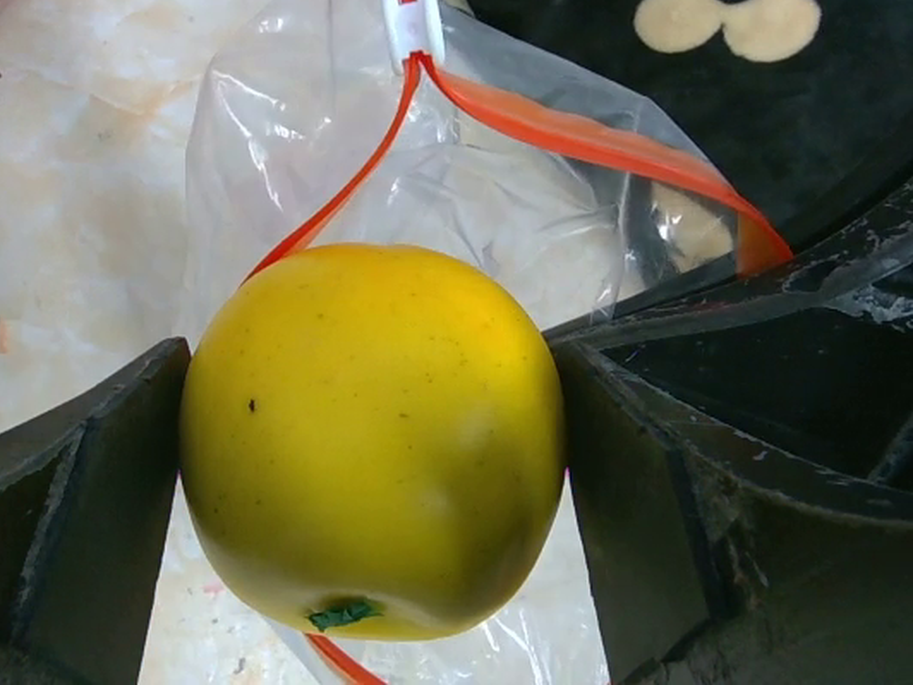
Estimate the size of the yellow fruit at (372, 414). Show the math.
Real size ~ 7.2 cm
Endpoints: (372, 246), (372, 637)
Apparent size = 637 - 246 = 391 px
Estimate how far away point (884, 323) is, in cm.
11.7
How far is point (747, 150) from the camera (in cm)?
41.7
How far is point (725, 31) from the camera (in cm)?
38.8
